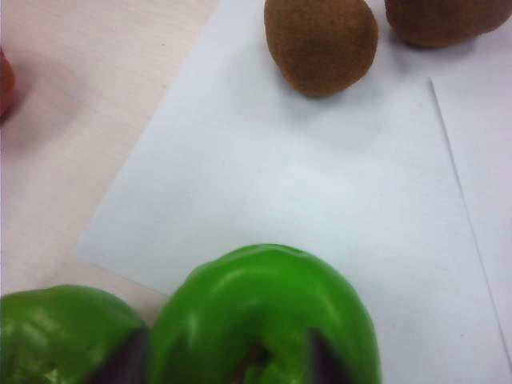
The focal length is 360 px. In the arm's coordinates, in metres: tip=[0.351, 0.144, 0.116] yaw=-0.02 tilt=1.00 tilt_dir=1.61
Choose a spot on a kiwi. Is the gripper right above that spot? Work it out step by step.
Kiwi: at (321, 42)
Spot straight below the gripper: (235, 336)
Offset right in the picture: about 0.033 m
Offset up in the picture: about 0.141 m
Picture right, in the arm's axes = (cos(yaw), sin(yaw)) = (cos(-0.02), sin(-0.02)) = (1.000, -0.020)
Picture up, in the arm's axes = (-sin(yaw), cos(yaw)) = (0.020, 1.000)
Move = offset right * picture right + offset up * picture up = 0.033 * (1.000, -0.020) + 0.141 * (0.020, 1.000) = (0.036, 0.140) m
New position = tip + move = (0.351, 0.144) + (0.036, 0.140) = (0.387, 0.284) m
Distance to move = sqrt(0.036^2 + 0.140^2) = 0.145 m
Lined up (within 0.02 m)? 0.145 >= 0.02, so no
